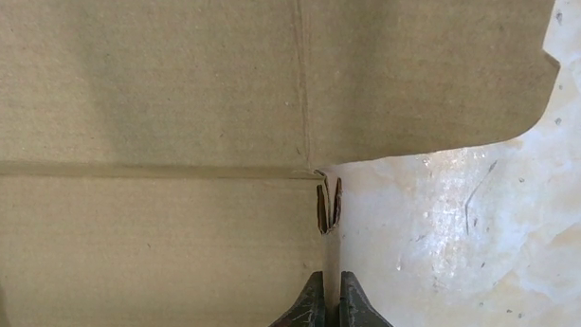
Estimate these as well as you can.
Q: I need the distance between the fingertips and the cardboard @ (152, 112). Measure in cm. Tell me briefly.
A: Distance from the fingertips to the cardboard @ (152, 112): 8.9 centimeters.
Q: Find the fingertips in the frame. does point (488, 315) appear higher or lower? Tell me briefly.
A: In the frame, point (488, 315) appears lower than the fingertips.
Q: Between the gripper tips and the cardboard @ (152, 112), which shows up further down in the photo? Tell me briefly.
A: In the photo, the gripper tips appear further down.
